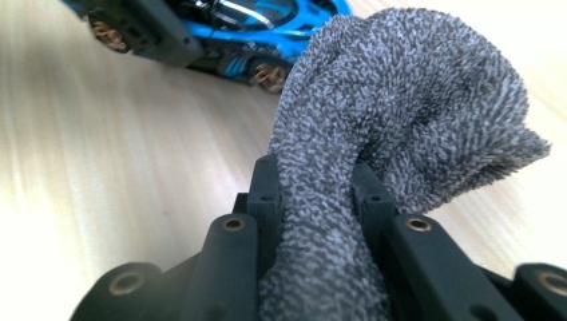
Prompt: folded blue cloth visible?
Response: No.

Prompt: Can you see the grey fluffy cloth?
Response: Yes.

